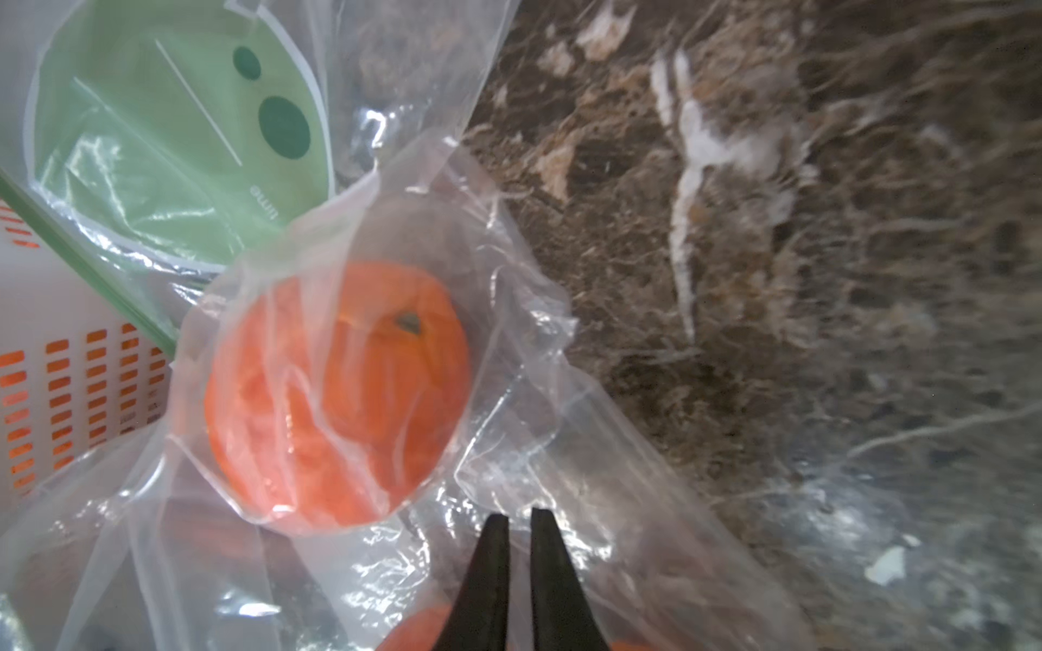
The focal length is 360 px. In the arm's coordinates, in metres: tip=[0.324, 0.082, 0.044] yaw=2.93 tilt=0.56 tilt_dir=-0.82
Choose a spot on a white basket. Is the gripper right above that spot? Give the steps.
White basket: at (103, 376)
Spot straight below the gripper: (567, 468)
Gap right in the image: about -0.240 m
Gap up in the image: about 0.009 m
Image right, in the arm's axes = (cos(yaw), sin(yaw)) = (cos(2.93), sin(2.93)) = (-0.978, 0.210)
Image up, in the arm's axes = (-sin(yaw), cos(yaw)) = (-0.210, -0.978)
Move = gap right * image right + gap up * image up = -0.240 * (-0.978, 0.210) + 0.009 * (-0.210, -0.978) = (0.233, -0.059) m
New position = tip + move = (0.324, 0.082) + (0.233, -0.059) = (0.557, 0.023) m
Distance to move = sqrt(0.233^2 + (-0.059)^2) = 0.240 m
Lined up (within 0.02 m)? 0.240 >= 0.02, so no
